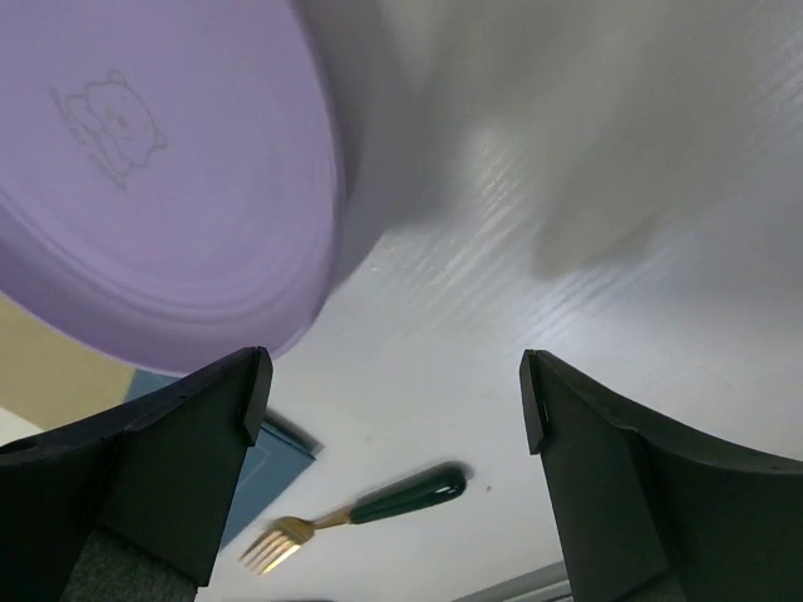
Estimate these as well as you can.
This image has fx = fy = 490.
> Compute the distance from the fingertips to the gold fork located at (442, 483).
roughly 106 millimeters
